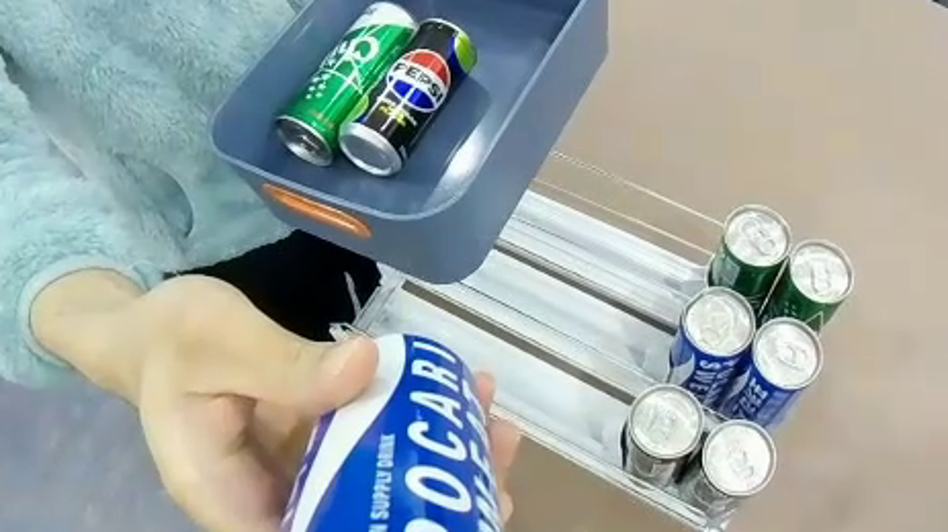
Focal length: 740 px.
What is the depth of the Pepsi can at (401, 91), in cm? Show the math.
Actual size ≈ 4.4 cm
Opposite edges: (382, 78), (434, 115)
Size in the image = √((434 - 382)² + (115 - 78)²) = 64 px
Distance from the camera = focal length · actual size / size in the image = 740 · 4.4 / 64 = 50.9 cm
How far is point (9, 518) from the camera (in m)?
1.718
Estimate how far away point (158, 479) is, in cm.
167.3
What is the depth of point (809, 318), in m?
0.471
